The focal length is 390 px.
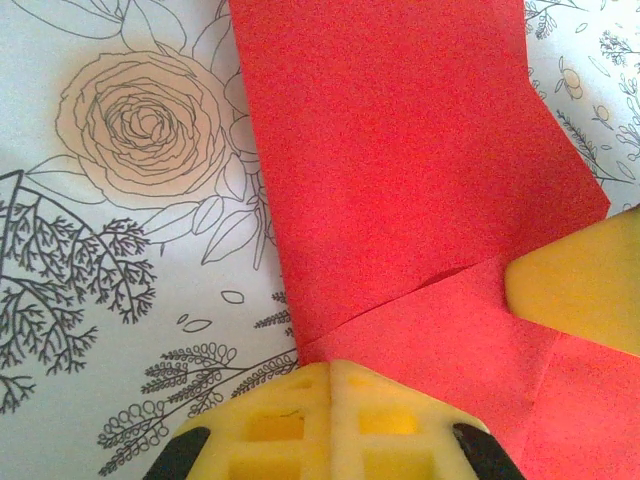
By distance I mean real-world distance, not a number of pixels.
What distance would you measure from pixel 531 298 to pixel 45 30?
137mm

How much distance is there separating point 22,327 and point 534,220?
0.139 meters

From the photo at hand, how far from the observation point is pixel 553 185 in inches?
5.22

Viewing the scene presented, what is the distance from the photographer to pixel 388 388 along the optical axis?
0.076 m

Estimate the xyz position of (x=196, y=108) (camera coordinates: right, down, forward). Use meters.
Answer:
(-0.032, -0.034, 0.099)

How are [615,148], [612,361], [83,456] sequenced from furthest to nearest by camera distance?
[615,148], [612,361], [83,456]

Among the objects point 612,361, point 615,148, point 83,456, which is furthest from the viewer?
point 615,148

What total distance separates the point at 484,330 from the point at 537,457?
1.59 inches

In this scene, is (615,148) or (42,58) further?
(615,148)

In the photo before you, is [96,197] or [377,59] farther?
[377,59]

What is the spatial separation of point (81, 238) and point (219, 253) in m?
0.029

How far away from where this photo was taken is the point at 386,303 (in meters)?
0.103

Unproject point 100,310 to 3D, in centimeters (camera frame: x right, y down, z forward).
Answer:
(-4.8, 1.5, 8.3)

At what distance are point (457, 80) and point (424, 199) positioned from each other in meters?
0.044

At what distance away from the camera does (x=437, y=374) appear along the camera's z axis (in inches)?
4.11

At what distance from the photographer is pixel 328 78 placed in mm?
108

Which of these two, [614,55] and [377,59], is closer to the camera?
[377,59]

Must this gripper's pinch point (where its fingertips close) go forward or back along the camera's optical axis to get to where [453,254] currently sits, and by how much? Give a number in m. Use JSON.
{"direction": "forward", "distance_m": 0.019}

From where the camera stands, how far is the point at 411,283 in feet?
0.349

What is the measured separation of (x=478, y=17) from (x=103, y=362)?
15.5 cm

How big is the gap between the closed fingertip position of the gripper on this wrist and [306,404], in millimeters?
23

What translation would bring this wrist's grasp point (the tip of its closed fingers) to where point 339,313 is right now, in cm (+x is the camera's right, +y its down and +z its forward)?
(0.2, -1.6, 0.5)

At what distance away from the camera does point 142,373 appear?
0.273 ft

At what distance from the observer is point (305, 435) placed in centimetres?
6.2

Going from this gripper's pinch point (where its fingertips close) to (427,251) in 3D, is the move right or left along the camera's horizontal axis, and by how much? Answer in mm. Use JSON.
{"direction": "right", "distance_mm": 27}

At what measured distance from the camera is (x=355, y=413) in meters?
0.069

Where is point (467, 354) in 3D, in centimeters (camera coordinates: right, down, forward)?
(4.0, 3.2, 10.7)
